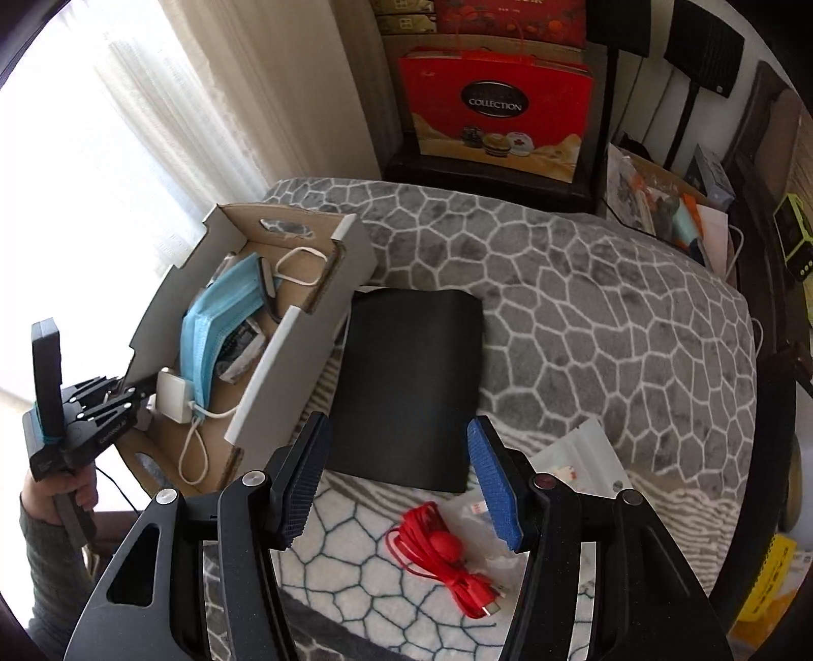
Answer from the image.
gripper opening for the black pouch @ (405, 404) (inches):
4
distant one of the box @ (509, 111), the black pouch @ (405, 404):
box
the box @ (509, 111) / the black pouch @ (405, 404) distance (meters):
0.52
